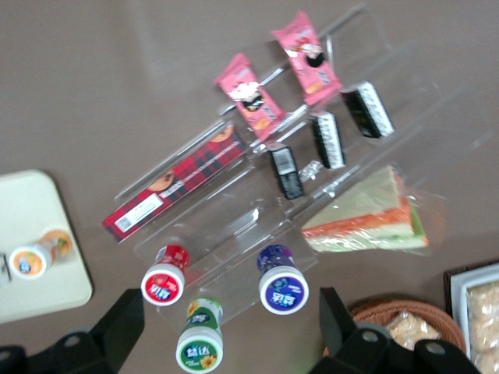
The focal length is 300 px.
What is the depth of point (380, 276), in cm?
60.6
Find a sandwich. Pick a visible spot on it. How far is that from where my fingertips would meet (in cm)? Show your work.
Where the fingertips would meet: pixel (234, 290), depth ≈ 15.5 cm
Sandwich: pixel (370, 220), depth ≈ 33.4 cm
Ahead = object depth - fingertip depth = 33.4 - 15.5 = 17.9 cm
Right of the fingertips ≈ 14.1 cm
Down from the fingertips ≈ -1.7 cm
Total distance = sqrt(ahead^2 + right^2 + down^2) = sqrt(17.9^2 + 14.1^2 + (-1.7)^2) = 22.8 cm
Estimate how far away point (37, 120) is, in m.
0.499
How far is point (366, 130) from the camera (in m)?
0.416
